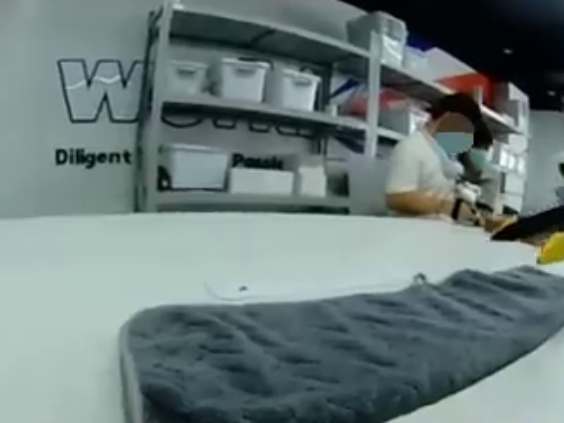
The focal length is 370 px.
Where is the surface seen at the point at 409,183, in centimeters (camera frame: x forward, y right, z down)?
(160.2, 57.7, -13.8)

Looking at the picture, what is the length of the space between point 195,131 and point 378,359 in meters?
2.57

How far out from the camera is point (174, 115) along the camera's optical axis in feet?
8.24

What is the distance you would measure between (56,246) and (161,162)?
1864 millimetres

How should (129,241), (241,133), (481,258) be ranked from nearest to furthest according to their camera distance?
(129,241) → (481,258) → (241,133)

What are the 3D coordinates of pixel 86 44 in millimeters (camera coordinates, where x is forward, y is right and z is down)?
(2108, -1294, -1213)

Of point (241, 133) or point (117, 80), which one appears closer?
point (117, 80)

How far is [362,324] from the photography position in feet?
0.96

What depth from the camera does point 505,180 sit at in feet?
14.05

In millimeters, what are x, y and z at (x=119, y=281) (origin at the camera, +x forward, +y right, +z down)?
(371, -178, 73)

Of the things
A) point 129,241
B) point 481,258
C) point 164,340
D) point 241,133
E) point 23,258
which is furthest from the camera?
point 241,133

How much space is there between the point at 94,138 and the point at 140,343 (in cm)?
242.1

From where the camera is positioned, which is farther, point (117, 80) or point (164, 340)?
point (117, 80)

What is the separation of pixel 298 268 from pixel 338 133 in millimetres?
2863

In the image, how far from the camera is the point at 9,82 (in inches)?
72.44

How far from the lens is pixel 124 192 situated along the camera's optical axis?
239.4 cm

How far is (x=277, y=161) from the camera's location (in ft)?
9.79

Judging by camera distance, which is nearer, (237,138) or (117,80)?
(117,80)

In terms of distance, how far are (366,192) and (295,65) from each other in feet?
5.38

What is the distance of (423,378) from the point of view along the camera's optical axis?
21.1 centimetres

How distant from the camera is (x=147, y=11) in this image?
2.30m

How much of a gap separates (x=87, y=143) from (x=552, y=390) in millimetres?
2592

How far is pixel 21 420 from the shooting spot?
13.1cm
